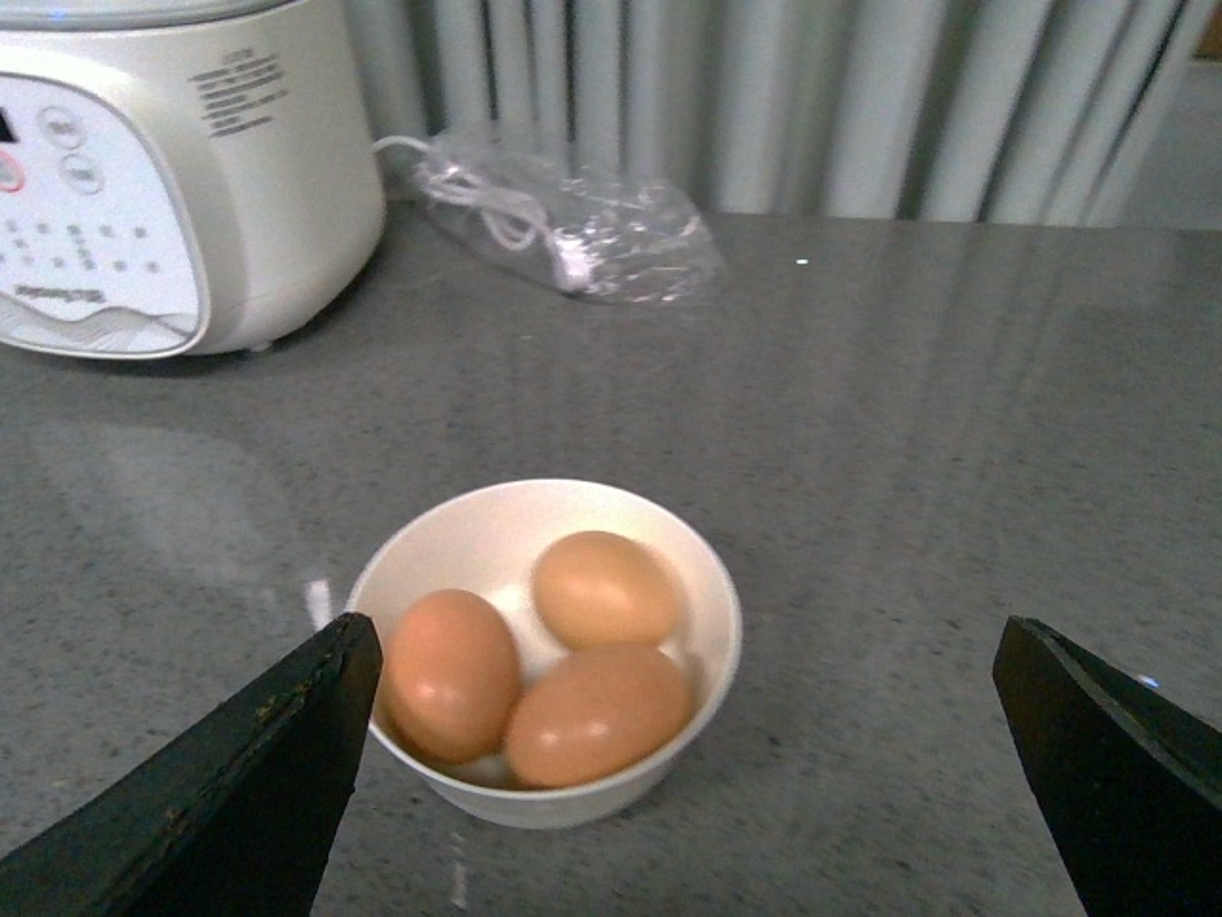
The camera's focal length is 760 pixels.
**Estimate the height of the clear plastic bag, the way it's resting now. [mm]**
59

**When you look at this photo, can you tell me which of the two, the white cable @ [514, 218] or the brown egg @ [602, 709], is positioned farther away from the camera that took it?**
white cable

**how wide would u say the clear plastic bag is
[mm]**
88

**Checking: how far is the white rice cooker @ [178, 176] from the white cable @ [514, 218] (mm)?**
242

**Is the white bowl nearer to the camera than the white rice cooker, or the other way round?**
white bowl

